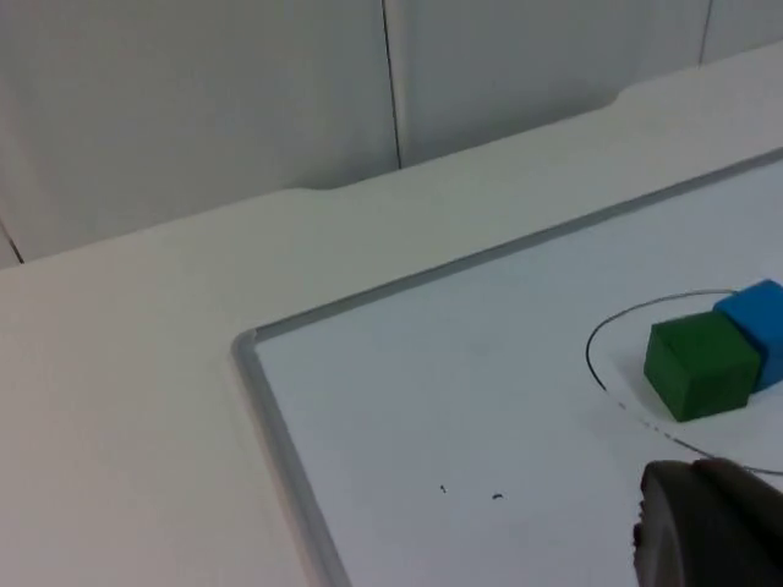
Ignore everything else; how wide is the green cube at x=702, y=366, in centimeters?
7.1
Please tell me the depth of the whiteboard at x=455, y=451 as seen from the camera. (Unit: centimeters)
49.7
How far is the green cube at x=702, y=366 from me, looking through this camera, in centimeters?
47.4
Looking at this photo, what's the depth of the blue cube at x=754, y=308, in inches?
19.6
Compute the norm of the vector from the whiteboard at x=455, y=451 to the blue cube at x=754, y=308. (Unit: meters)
0.217
